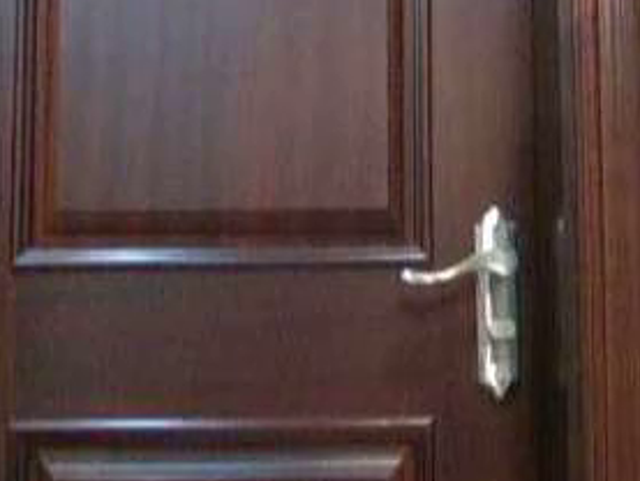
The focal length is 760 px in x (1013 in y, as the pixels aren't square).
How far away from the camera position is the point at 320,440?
78.1 centimetres

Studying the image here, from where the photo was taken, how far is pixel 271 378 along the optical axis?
2.598ft

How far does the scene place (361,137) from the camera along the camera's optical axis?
0.826m

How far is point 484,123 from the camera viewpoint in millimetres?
821

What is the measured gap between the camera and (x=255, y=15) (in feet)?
2.788

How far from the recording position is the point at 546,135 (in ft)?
2.558

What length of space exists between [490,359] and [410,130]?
20.6cm

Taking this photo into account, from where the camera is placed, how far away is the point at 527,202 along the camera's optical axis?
2.625ft

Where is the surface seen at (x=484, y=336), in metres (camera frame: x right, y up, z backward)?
(0.177, -0.076, -0.780)

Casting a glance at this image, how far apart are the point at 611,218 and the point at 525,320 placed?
5.30 inches

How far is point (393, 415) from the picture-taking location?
0.781m

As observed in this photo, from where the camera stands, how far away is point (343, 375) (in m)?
0.789

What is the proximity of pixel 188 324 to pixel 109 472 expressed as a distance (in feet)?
0.467

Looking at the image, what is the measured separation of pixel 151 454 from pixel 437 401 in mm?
306

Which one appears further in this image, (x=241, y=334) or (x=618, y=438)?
(x=241, y=334)

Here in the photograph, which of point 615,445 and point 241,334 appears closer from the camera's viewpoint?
point 615,445

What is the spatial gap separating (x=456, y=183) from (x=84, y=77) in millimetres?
412

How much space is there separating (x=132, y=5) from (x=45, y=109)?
0.127 metres

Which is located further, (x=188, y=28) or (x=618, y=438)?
(x=188, y=28)

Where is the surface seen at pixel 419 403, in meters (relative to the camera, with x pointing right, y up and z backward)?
(0.109, -0.130, -0.781)

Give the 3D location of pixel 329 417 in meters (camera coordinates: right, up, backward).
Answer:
(0.013, -0.141, -0.784)
